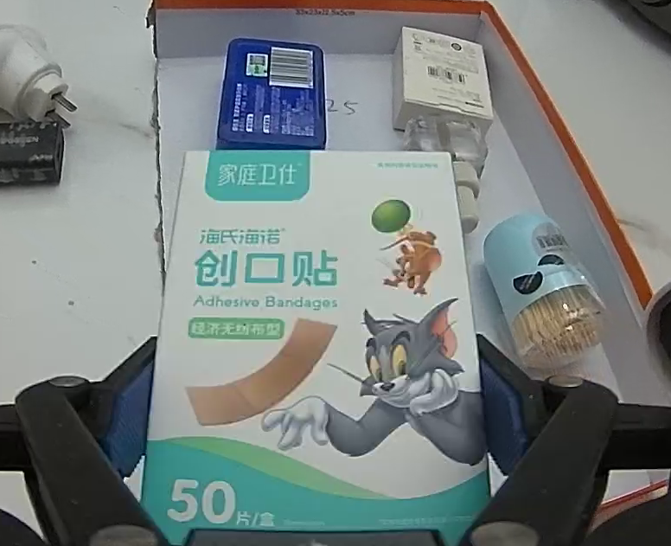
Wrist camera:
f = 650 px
Q: distance camera the orange-edged tray @ column 563, row 140
Measure in centimeters.
A: 35.5 cm
Q: For this photo, is the blue case @ column 273, row 97 or the toothpick jar @ column 546, row 285 closer to the camera?
A: the toothpick jar
Q: For this image, determine the depth of the spot at pixel column 70, row 34. Measure in centimeters.
A: 40.4 cm
